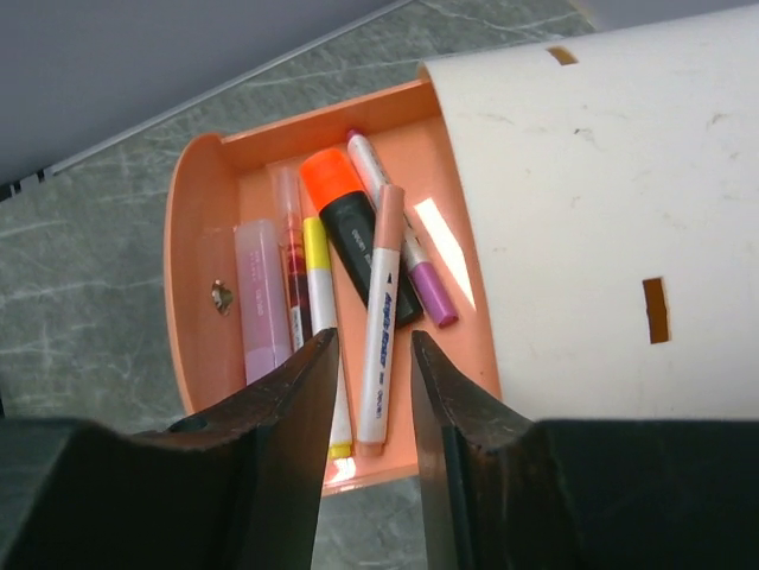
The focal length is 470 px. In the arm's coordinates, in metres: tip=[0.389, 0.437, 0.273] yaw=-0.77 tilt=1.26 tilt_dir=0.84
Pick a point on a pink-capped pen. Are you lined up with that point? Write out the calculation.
Pink-capped pen: pixel (380, 315)
Where the gripper would land, going straight down: (395, 379)
Gap right in the image ≈ -0.005 m
Gap up in the image ≈ 0.027 m
Image right, in the arm's axes = (cos(yaw), sin(yaw)) = (cos(-0.77), sin(-0.77)) = (0.718, -0.696)
Image up, in the arm's axes = (-sin(yaw), cos(yaw)) = (0.696, 0.718)
Move = gap right × image right + gap up × image up = -0.005 × (0.718, -0.696) + 0.027 × (0.696, 0.718) = (0.015, 0.023) m
Target = tip + move = (0.389, 0.437) + (0.015, 0.023) = (0.404, 0.460) m
Length of the move = √(0.015² + 0.023²) = 0.027 m
Lined up (within 0.02 m)? 0.027 ≥ 0.02, so no
